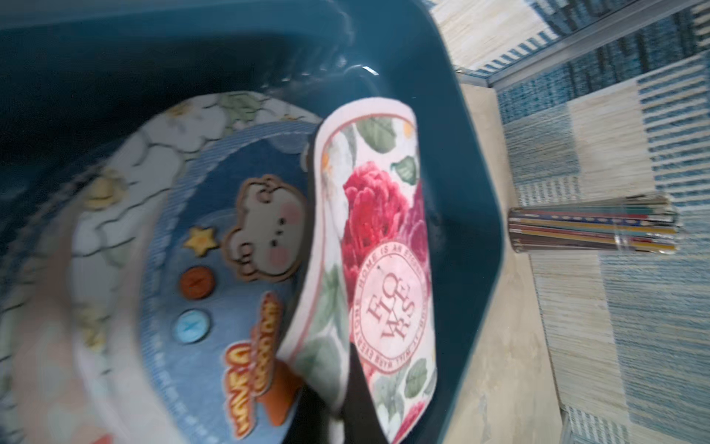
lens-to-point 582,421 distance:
55.8 cm
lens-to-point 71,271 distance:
9.2 cm
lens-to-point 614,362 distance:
49.4 cm
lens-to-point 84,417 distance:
9.1 cm
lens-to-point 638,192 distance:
42.2 cm
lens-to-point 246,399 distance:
11.3 cm
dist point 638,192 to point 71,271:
68.6 cm
